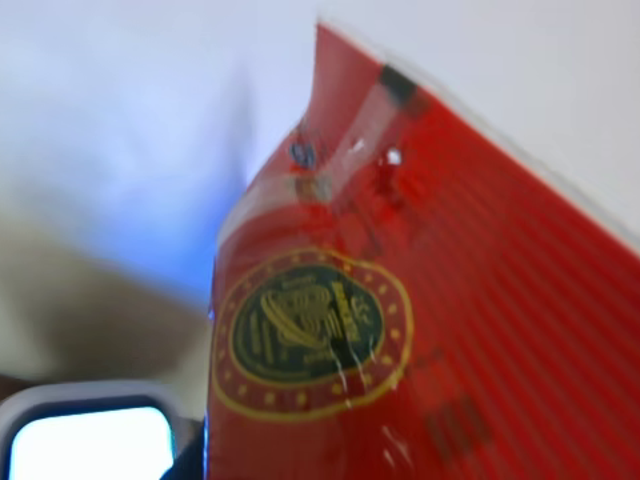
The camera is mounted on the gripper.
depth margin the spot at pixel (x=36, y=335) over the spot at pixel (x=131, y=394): 3.1 cm
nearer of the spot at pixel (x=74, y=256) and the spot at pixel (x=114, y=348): the spot at pixel (x=74, y=256)
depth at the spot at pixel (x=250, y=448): 6.0 cm
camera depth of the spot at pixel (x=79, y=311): 22.4 cm
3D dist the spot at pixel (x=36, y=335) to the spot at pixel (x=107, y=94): 15.2 cm
